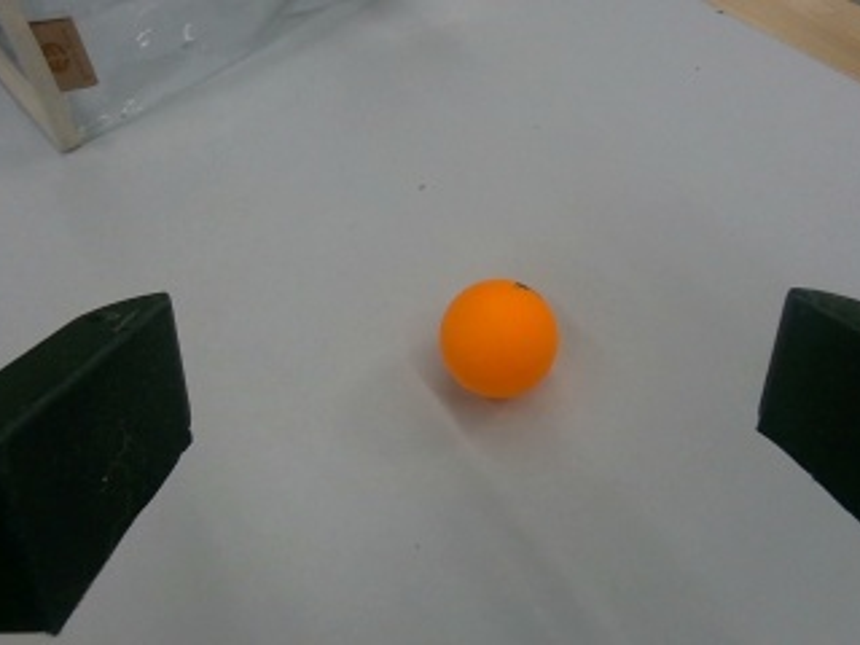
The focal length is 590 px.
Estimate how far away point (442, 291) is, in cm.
23.7
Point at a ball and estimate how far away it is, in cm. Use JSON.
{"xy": [501, 334], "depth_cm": 18.6}
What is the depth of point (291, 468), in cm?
20.1
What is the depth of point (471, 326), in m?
0.189
